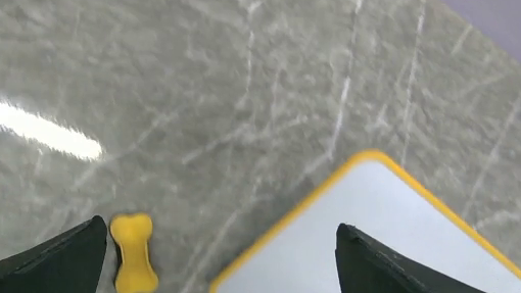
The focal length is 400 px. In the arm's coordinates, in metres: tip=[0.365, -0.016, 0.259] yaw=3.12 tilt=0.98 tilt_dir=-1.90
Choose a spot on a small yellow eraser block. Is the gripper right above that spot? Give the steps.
Small yellow eraser block: at (131, 231)
Where the gripper would land: (121, 209)
Gap right in the image ≈ 0.006 m
Gap up in the image ≈ -0.019 m
Image right, in the arm's axes = (cos(yaw), sin(yaw)) = (cos(3.12), sin(3.12)) = (-1.000, 0.022)
Image up, in the arm's axes = (-sin(yaw), cos(yaw)) = (-0.022, -1.000)
Move = gap right × image right + gap up × image up = 0.006 × (-1.000, 0.022) + (-0.019) × (-0.022, -1.000) = (-0.006, 0.019) m
Target = tip + move = (0.365, -0.016) + (-0.006, 0.019) = (0.359, 0.003) m
Length of the move = √((-0.006)² + 0.019²) = 0.01992 m
Lined up (within 0.02 m)? 0.01992 < 0.02, so yes
